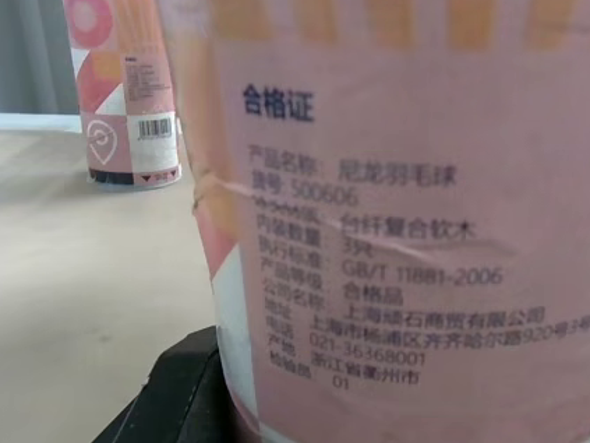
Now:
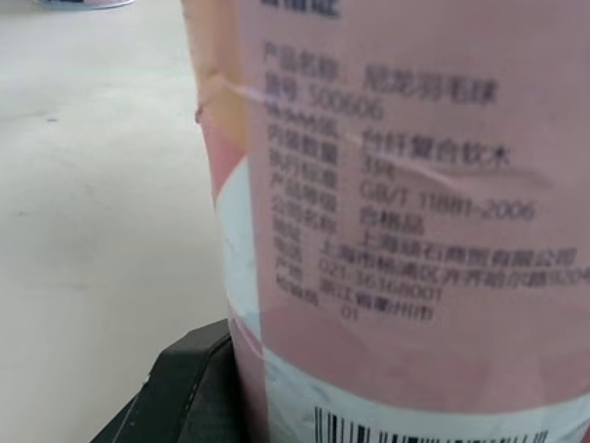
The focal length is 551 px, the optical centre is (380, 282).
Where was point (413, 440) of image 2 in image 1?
moved
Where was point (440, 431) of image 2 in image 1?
moved
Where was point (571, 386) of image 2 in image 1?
on the gripper
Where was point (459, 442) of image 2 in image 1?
moved
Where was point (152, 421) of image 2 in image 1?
on the gripper
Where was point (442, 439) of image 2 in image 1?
moved
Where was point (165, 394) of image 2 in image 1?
on the gripper
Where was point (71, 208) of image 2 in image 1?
out of view
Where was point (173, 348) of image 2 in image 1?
on the gripper
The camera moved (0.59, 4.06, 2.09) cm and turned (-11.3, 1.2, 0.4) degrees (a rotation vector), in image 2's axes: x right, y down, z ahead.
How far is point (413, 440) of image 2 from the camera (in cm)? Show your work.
Match in image 1: it moved, so can't triangulate
Estimated depth ≈ 6.2 cm
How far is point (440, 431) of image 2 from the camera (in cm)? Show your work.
Match in image 1: it moved, so can't triangulate
Estimated depth ≈ 6.0 cm
